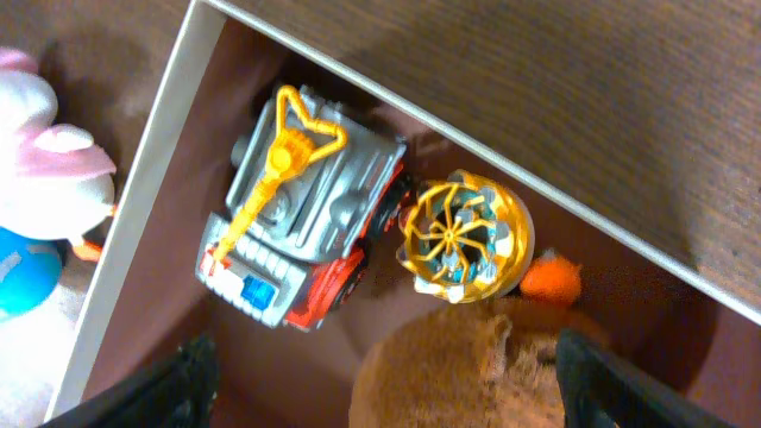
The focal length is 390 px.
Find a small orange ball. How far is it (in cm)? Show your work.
Position in the image: (551, 284)
Edge pixels: (526, 273), (580, 284)
Size in the image = √((580 - 526)² + (284 - 273)²) = 55 px
True size ≈ 2.1 cm
Distance from the camera = focal length × true size / size in the image = 390 × 2.1 / 55 = 14.9 cm
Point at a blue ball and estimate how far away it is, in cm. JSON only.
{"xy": [30, 257], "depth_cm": 21.7}
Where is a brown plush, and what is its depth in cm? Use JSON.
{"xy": [458, 372], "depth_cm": 13.6}
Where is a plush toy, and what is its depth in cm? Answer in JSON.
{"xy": [56, 168], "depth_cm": 19.4}
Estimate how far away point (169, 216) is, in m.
0.146
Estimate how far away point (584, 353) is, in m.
0.082
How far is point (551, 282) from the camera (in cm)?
15.1
